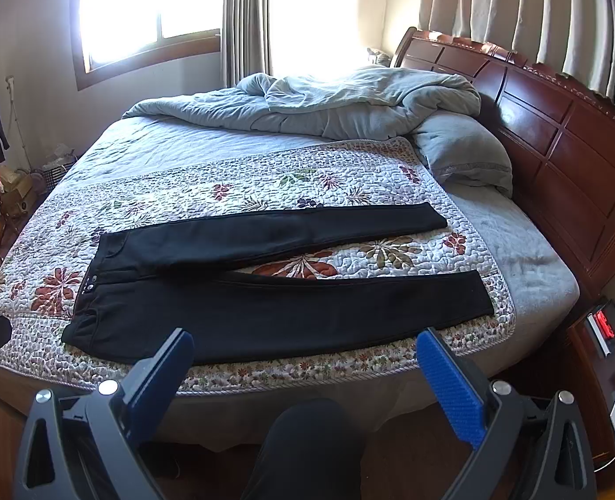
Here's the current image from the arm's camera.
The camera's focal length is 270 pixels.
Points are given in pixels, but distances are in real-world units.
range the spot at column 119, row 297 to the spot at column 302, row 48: 213.8 cm
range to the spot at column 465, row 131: 77.5 cm
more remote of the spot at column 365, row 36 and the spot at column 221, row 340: the spot at column 365, row 36
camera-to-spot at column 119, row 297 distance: 46.6 cm
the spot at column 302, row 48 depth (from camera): 171.1 cm
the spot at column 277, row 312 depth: 47.6 cm
